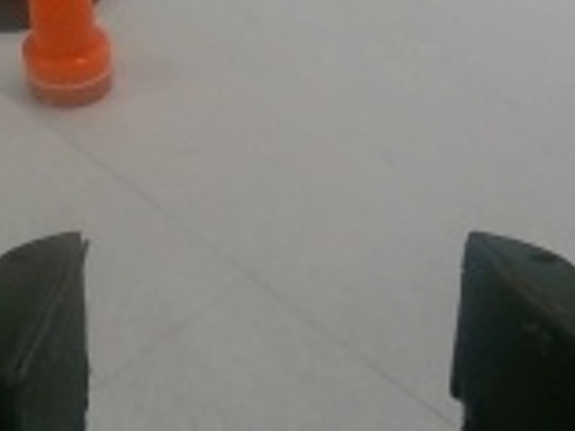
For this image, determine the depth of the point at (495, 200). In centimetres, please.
22.0
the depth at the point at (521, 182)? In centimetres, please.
22.7
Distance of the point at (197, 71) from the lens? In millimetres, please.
254
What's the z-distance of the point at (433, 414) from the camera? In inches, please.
6.7
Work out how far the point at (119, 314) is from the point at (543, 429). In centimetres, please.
11.6
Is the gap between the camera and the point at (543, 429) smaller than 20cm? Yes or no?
yes
